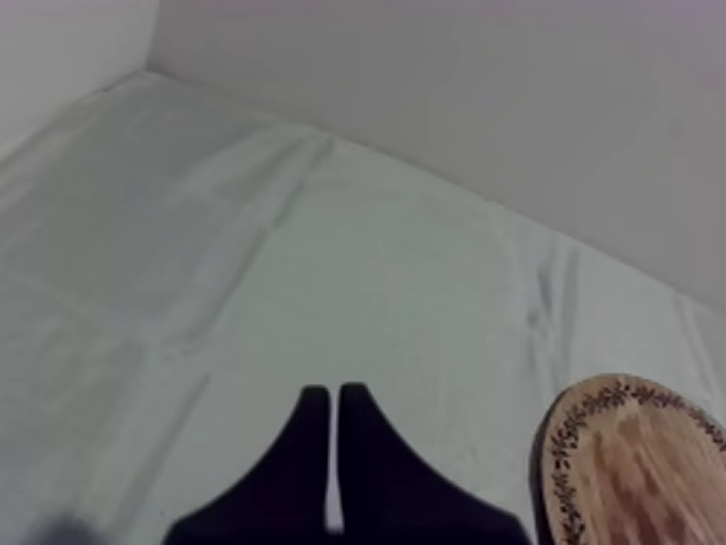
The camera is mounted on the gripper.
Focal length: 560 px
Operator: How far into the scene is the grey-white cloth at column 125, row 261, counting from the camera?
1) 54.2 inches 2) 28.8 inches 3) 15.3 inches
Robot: 3
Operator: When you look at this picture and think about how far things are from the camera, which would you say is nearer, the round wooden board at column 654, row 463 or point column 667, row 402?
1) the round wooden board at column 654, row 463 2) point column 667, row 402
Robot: 1
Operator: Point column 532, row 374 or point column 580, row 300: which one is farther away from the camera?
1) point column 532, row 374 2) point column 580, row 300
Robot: 2
